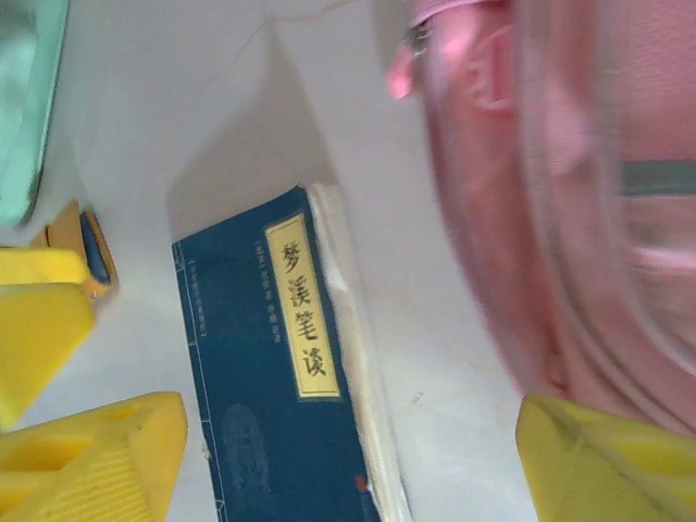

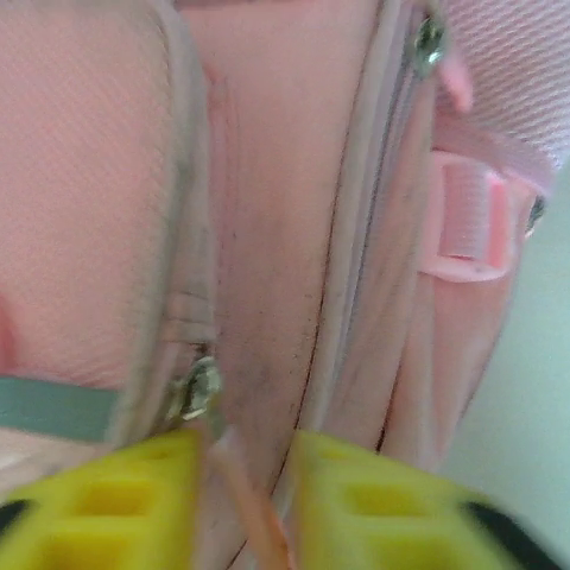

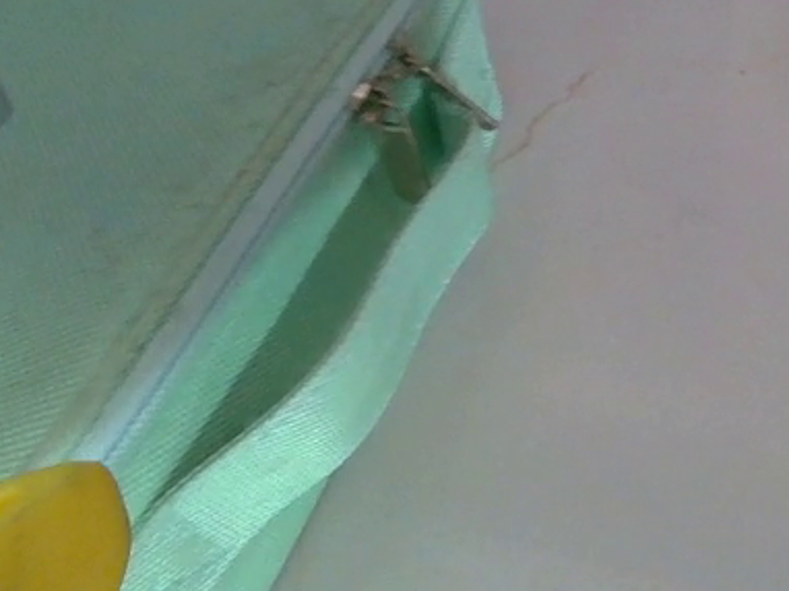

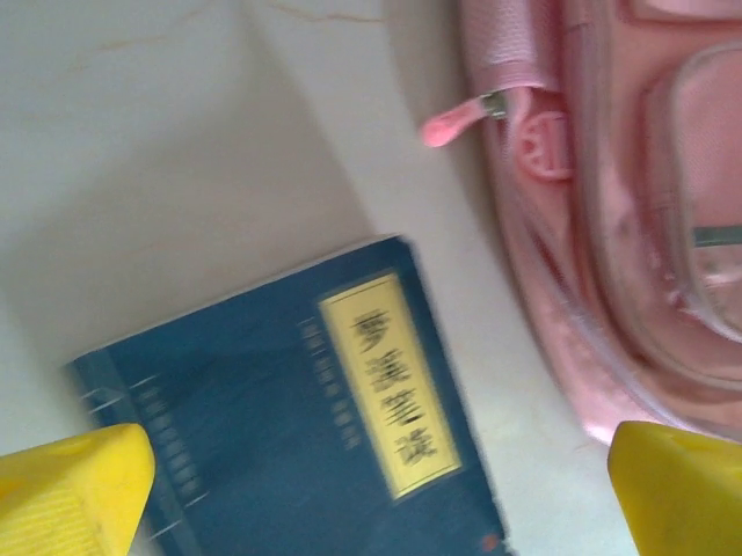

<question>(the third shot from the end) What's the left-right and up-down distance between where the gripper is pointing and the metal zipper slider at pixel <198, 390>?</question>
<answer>left 1.0cm, then up 1.3cm</answer>
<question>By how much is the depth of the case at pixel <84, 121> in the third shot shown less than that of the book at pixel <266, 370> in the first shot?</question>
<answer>5.7cm</answer>
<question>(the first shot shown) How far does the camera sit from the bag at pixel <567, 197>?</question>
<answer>13.7cm</answer>
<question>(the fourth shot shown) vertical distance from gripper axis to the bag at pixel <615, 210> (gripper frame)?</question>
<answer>up 0.7cm</answer>
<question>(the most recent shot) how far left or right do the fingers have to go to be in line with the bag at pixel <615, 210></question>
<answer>right 11.4cm</answer>
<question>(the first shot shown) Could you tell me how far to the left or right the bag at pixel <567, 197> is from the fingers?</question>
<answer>right 6.9cm</answer>
